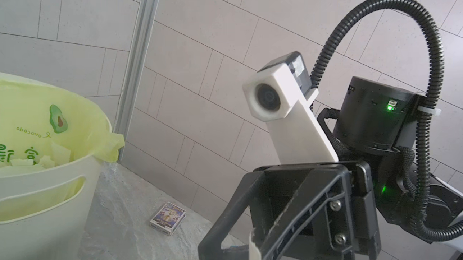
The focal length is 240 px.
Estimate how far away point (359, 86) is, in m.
0.22
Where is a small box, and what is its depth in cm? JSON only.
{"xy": [169, 216], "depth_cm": 64.9}
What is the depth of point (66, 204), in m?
0.29
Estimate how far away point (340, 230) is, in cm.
16.4
